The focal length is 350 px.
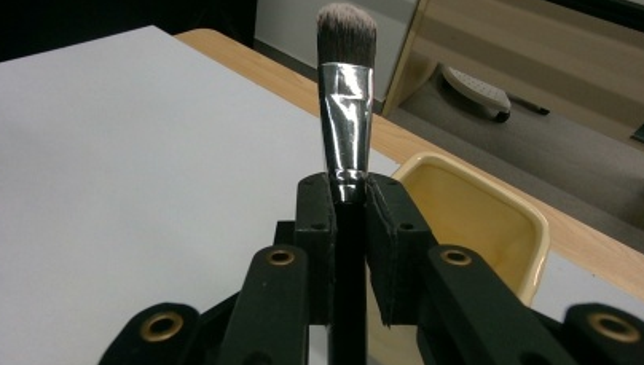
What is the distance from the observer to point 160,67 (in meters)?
0.42

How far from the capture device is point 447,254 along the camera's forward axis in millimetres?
70

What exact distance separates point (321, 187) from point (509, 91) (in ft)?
4.49

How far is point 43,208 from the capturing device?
0.844ft

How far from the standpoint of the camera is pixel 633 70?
3.287 ft

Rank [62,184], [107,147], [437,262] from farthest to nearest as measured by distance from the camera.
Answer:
[107,147] → [62,184] → [437,262]

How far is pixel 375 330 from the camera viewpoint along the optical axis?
19.7cm

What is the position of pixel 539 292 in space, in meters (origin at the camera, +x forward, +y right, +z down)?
(0.285, 0.178, 0.090)

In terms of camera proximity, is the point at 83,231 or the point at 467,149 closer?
the point at 83,231

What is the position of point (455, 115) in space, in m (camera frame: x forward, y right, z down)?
(1.688, 0.646, -0.326)

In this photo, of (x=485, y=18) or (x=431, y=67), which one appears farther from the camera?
(x=431, y=67)

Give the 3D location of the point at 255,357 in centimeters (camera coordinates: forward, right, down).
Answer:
(4.6, -0.9, 2.4)

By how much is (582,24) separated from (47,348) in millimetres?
1344

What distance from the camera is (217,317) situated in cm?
6.3

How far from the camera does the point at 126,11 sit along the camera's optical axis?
1.08 meters

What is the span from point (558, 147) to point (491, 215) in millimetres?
1776

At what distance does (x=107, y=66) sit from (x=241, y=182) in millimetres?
246

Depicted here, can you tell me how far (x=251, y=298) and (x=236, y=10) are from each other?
152.2 cm

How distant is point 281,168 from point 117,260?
0.514 feet

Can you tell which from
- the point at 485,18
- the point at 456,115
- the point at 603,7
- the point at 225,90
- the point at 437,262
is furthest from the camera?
the point at 456,115

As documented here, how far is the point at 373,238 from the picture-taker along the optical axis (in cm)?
8.4

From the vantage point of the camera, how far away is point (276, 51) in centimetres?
176.9

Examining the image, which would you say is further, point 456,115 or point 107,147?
point 456,115
